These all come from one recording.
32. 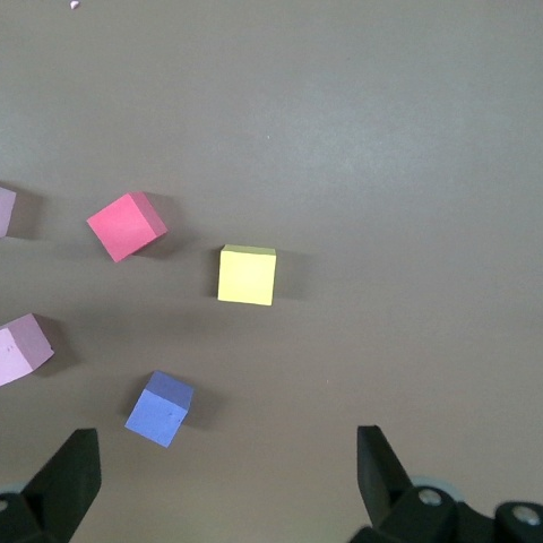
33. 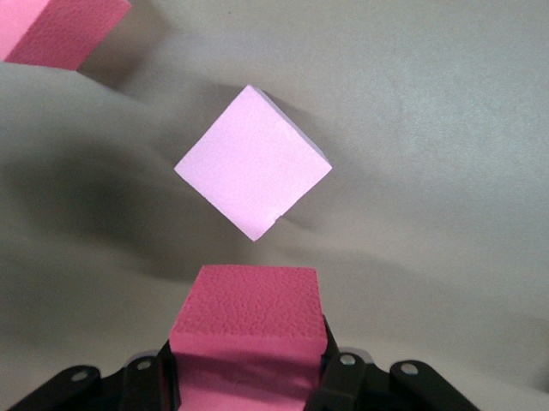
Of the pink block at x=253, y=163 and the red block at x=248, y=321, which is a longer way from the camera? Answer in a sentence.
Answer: My answer is the pink block.
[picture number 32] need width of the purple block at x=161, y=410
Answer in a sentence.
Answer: I'd put it at 6.1 cm.
